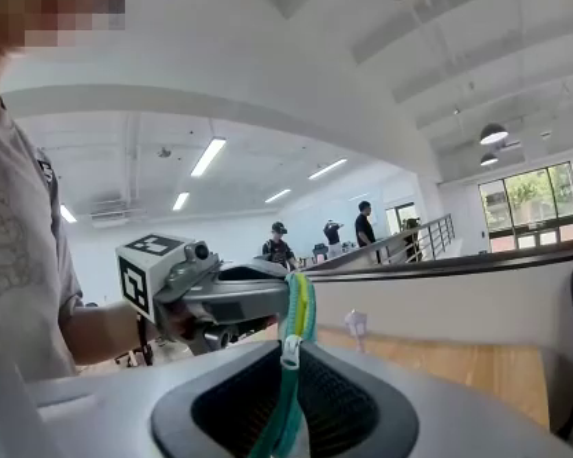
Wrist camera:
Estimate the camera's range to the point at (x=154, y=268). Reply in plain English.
The distance from the camera to the point at (x=154, y=268) is 18.4 centimetres.
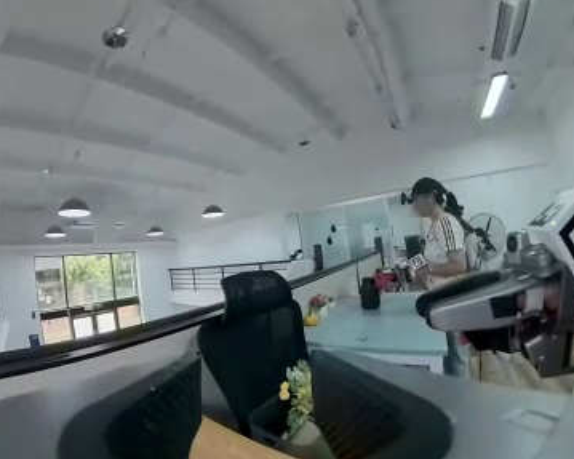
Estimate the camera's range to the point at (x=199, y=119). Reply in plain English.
The distance from the camera to the point at (x=199, y=119) is 401.5 centimetres.
